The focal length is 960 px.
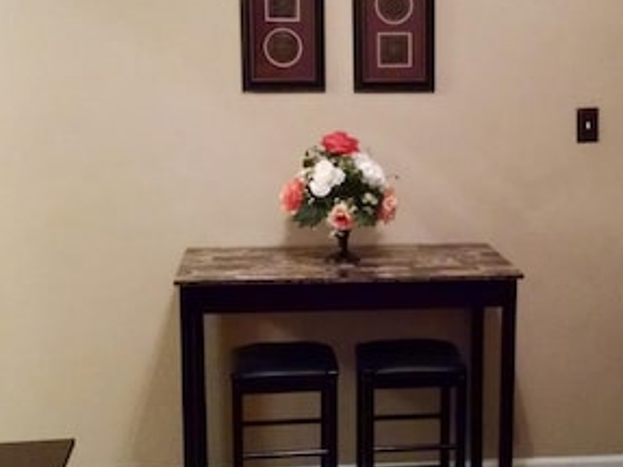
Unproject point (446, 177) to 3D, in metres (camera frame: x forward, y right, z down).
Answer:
(3.33, 0.47, -0.20)

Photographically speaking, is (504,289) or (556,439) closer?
(504,289)

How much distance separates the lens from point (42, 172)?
329 cm

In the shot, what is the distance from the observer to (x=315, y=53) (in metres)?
3.24

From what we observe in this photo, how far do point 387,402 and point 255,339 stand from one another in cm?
53

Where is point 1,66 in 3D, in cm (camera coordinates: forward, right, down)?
(323, -100, -54)

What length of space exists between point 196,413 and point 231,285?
433 mm

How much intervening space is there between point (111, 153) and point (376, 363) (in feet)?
3.74

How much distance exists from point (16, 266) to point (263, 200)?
2.81 feet

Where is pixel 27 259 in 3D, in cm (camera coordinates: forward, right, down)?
(333, -95, 9)

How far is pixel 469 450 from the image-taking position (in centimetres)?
343

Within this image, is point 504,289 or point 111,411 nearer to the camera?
point 504,289

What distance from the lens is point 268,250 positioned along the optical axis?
326 cm

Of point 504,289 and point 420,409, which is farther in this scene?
point 420,409

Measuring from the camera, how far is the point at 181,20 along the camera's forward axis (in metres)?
3.23

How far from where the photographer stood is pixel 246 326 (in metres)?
3.37

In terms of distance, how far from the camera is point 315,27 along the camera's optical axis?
10.6 ft

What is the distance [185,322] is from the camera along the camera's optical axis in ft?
9.45

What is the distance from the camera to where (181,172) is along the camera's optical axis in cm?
330

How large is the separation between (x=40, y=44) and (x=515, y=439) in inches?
84.6

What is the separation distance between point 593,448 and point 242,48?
1929mm
